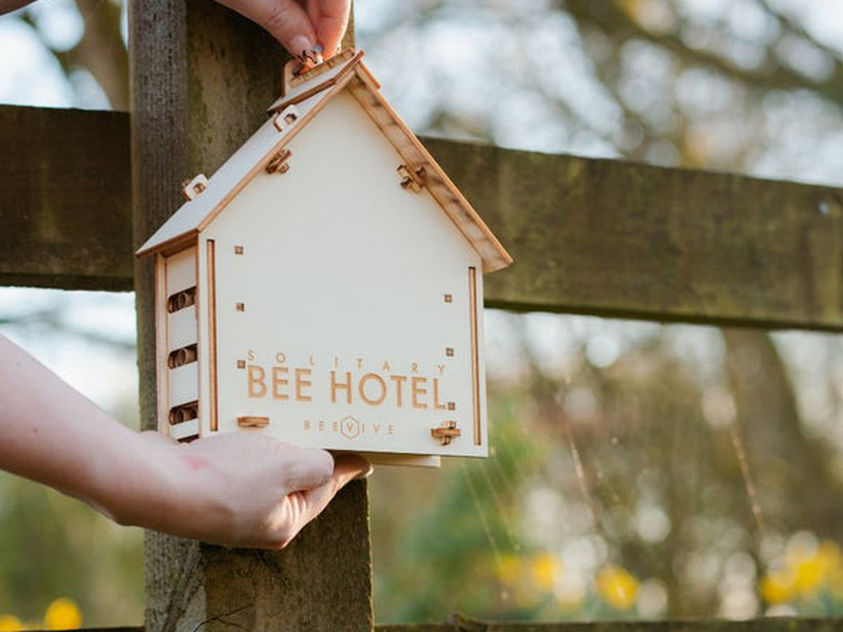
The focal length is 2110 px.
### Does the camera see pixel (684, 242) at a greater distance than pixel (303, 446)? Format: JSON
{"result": true}

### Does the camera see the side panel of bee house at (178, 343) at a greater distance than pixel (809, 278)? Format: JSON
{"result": false}

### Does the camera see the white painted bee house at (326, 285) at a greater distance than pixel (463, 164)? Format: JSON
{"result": false}

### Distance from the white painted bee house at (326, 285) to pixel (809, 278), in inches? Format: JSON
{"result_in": 18.4}

